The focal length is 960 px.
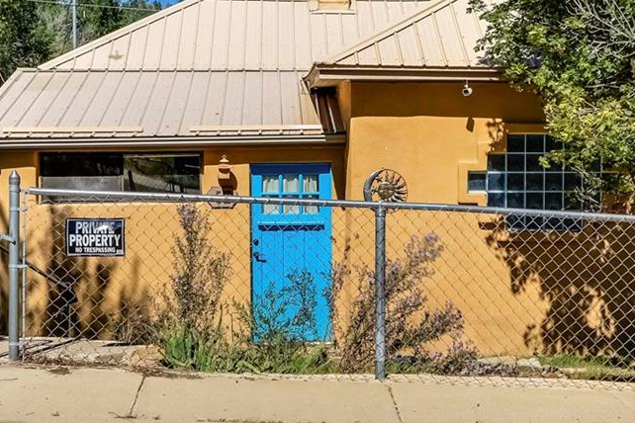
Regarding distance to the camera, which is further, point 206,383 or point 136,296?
point 136,296

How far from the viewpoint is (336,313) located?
30.4 ft

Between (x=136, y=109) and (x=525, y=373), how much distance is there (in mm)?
6280

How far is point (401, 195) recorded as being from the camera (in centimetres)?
1034

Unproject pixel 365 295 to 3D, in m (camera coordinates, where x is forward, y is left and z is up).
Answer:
(7.80, -0.39, -0.67)

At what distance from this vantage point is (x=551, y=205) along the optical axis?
10546mm

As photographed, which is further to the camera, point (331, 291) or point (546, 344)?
point (546, 344)

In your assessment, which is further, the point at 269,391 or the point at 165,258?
the point at 165,258

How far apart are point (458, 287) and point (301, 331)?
287 centimetres

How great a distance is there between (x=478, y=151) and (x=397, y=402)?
15.9 ft

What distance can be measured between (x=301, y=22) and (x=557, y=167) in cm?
596

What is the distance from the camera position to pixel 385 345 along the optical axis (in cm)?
690

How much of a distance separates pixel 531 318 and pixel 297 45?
5972mm

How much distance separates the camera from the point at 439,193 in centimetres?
1045

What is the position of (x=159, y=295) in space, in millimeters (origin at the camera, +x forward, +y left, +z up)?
(10138, 1645, -866)

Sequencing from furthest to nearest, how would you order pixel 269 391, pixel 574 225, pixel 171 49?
pixel 171 49, pixel 574 225, pixel 269 391

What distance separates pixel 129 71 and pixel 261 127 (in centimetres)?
337

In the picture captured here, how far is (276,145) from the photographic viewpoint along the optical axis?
11.3 metres

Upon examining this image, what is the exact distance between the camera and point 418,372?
285 inches

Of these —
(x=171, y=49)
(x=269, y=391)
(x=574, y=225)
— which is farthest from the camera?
(x=171, y=49)

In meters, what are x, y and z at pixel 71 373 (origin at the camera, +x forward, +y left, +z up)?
(6.72, 1.69, -1.11)

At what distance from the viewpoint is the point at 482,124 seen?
34.2 feet

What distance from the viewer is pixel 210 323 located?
24.8 feet
